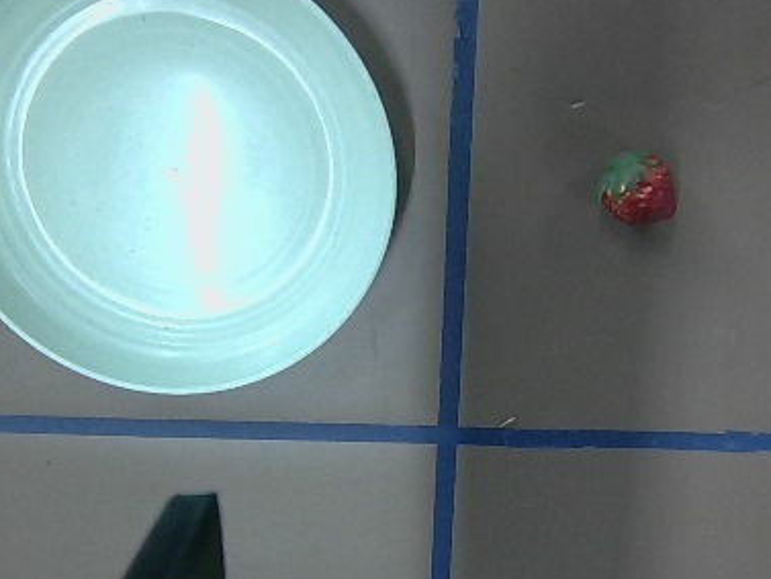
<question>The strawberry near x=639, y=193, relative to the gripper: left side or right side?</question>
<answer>right</answer>
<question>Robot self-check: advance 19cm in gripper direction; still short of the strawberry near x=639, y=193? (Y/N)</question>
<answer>Y</answer>
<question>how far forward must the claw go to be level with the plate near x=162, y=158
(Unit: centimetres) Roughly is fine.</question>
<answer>28</answer>
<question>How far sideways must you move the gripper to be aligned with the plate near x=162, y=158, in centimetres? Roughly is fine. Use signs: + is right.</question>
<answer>-14</answer>
